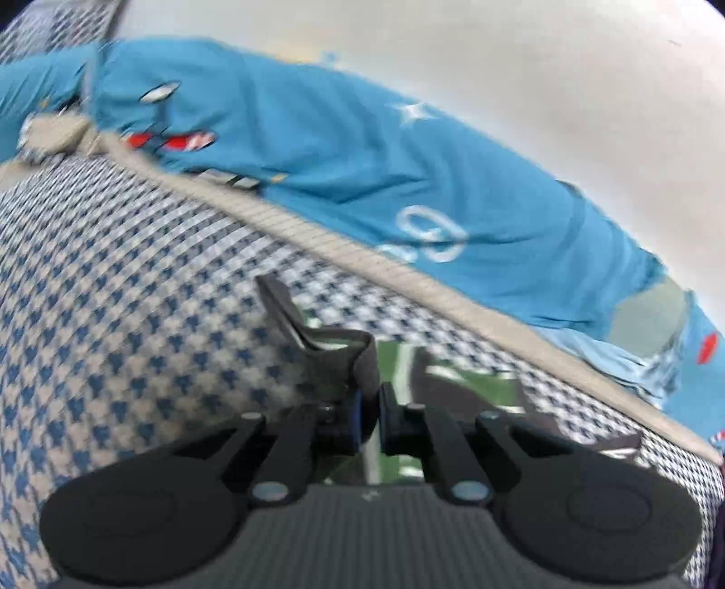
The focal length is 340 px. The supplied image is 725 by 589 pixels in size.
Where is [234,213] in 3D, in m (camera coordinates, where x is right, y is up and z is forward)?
(-0.143, 0.105, 0.325)

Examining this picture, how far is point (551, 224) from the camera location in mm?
309

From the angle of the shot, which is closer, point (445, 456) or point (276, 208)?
point (445, 456)

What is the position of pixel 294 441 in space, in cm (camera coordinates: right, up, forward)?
(-1.9, -3.2, 7.8)

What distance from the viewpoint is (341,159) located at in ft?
1.039

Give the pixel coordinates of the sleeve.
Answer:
(335, 345)

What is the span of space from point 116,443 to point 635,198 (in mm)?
572

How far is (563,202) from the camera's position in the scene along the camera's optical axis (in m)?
0.305

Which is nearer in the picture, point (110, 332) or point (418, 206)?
point (110, 332)

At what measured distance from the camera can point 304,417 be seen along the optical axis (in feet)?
0.305

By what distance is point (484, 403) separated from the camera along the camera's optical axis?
0.256 meters

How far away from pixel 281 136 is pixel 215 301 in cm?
19.2

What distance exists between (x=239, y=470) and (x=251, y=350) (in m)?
0.181

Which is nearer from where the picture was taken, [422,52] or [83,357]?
[83,357]

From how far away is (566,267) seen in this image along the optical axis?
0.318m

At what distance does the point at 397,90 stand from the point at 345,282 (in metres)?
0.247

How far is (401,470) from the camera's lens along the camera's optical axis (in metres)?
0.204

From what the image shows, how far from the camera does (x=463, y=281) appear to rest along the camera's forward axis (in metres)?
0.345
